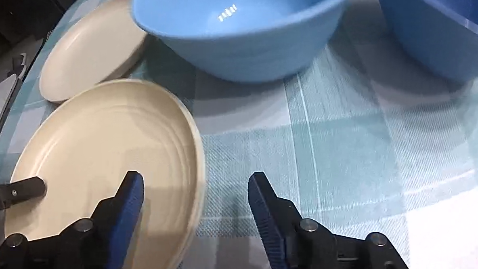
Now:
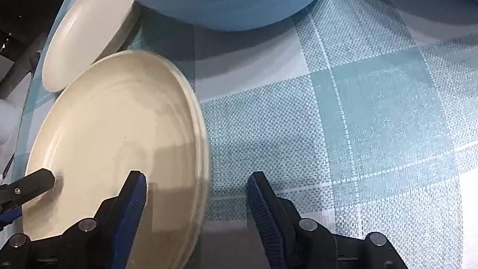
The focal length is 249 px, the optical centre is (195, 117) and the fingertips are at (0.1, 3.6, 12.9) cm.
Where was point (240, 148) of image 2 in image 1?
[227, 178]
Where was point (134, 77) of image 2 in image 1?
[137, 104]
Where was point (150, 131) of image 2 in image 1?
[147, 155]
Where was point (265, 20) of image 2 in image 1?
[261, 77]
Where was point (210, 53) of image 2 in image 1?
[208, 96]
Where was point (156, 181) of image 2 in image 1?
[150, 199]
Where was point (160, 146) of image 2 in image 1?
[156, 170]
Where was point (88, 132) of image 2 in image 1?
[83, 145]
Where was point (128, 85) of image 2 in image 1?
[130, 111]
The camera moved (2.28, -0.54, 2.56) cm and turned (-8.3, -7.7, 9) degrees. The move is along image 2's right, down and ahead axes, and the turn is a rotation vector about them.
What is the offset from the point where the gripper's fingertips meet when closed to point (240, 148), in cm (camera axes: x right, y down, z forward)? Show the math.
Match in image 1: (227, 178)
Lens distortion: small
Corrected for the turn = (227, 178) rotated by (8.3, 7.7, -9) degrees = (267, 134)
Parallax in x = 267 - 240 = 27 px
Pixels from centre = 267 - 195 = 72 px
Depth = (focal length * move right - pixels from centre * move ahead) / parallax = (249 * 2.28 - 72 * 2.56) / 27 = (567.72 - 184.32) / 27 = 383.4 / 27 = 14.2 cm
Right of the camera = (x - centre x) * depth / focal length = (240 - 195) * 14.2 / 249 = 2.6 cm
Down from the camera = (y - centre y) * depth / focal length = (148 - 117) * 14.2 / 249 = 1.8 cm
Offset = (right, down, depth) - fingertips = (2.6, 1.8, 14.2) - (0.1, 3.6, 12.9) = (2.5, -1.8, 1.3) cm
Between the fingers? no
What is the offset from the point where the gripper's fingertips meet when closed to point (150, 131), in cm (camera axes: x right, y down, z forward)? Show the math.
Match in image 1: (147, 155)
Lens distortion: small
Corrected for the turn = (147, 155) rotated by (8.3, 7.7, -9) degrees = (185, 123)
Parallax in x = 185 - 150 = 35 px
Pixels from centre = 185 - 195 = -10 px
Depth = (focal length * move right - pixels from centre * move ahead) / parallax = (249 * 2.28 - (-10) * 2.56) / 35 = (567.72 - (-25.6)) / 35 = 593.32 / 35 = 17.0 cm
Right of the camera = (x - centre x) * depth / focal length = (150 - 195) * 17.0 / 249 = -3.1 cm
Down from the camera = (y - centre y) * depth / focal length = (131 - 117) * 17.0 / 249 = 1.0 cm
Offset = (right, down, depth) - fingertips = (-3.1, 1.0, 17.0) - (0.1, 3.6, 12.9) = (-3.2, -2.6, 4.1) cm
Between the fingers? no
